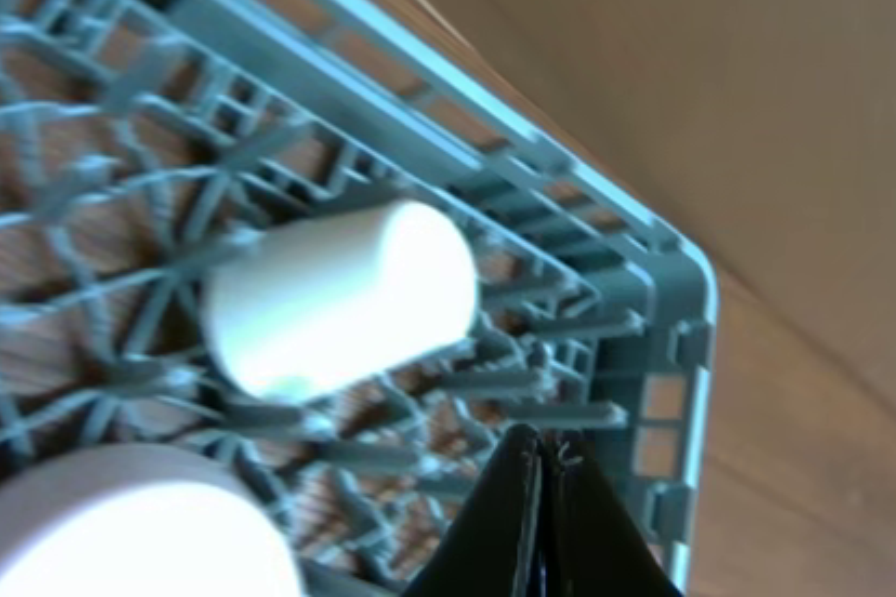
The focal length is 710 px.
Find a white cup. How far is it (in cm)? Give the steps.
Position in the image: (343, 301)
Edges: (209, 341), (470, 255)
Size in the image = √((470 − 209)² + (341 − 255)²) = 275 px
Physical size ≈ 10.9 cm
Depth = focal length × physical size / size in the image = 710 × 10.9 / 275 = 28.1 cm
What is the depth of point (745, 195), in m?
0.541
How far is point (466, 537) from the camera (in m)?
0.063
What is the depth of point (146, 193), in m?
0.309
